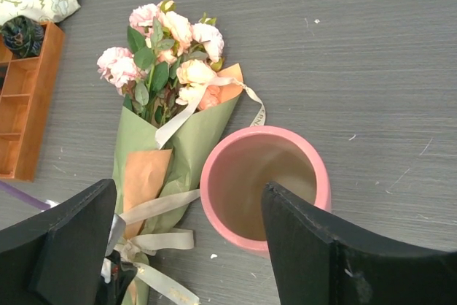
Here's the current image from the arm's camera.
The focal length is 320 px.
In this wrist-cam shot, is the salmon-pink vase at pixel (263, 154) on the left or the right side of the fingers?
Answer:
right
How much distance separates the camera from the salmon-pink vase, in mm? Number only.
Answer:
251
